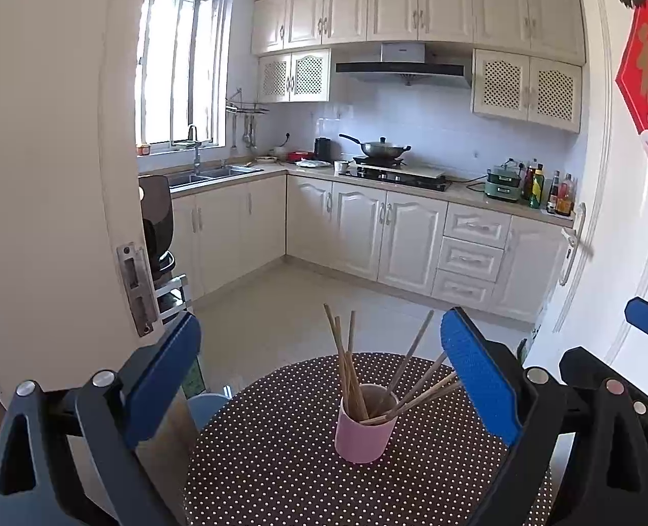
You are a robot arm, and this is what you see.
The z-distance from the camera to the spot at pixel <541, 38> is 112 cm.
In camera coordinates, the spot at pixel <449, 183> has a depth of 199 cm.
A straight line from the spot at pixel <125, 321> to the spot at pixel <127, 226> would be 12 cm long.
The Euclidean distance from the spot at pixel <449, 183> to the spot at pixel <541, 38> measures 119 cm.
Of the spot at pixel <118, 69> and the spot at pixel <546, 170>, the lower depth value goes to the spot at pixel <118, 69>.
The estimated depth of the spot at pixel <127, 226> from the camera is 33 cm.
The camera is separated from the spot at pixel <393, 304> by 201 cm.
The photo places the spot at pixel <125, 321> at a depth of 35 cm.
